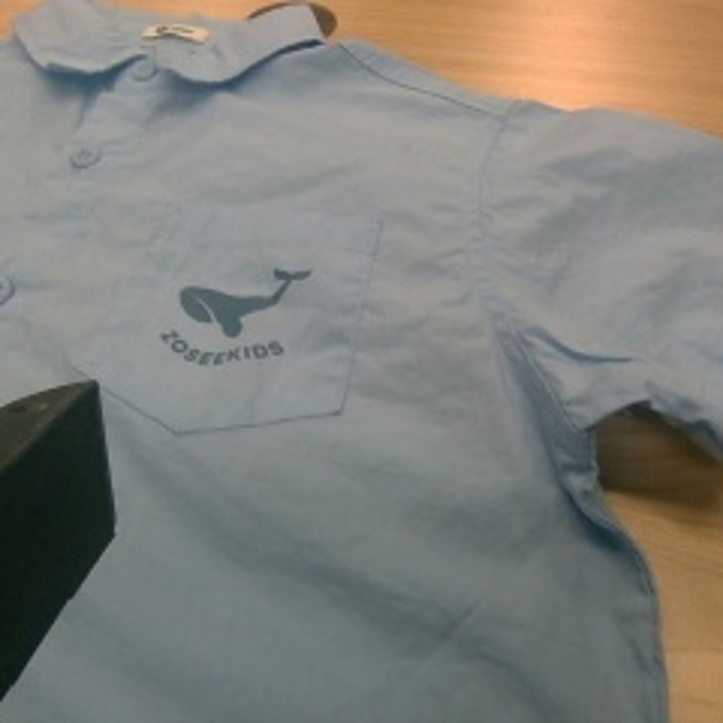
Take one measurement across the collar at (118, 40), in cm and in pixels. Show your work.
True size ≈ 14.1 cm
Edges: (19, 38), (296, 46)
Size in pixels = √((296 - 19)² + (46 - 38)²) = 277 px
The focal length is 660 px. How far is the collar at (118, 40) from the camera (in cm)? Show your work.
Depth = focal length · true size / size in pixels = 660 · 14.1 / 277 = 33.6 cm
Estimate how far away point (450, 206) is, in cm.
25.1
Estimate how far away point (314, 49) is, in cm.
31.5
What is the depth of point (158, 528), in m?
0.182
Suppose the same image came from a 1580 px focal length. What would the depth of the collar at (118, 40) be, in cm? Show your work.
Depth = focal length · true size / size in pixels = 1580 · 14.1 / 277 = 80.4 cm
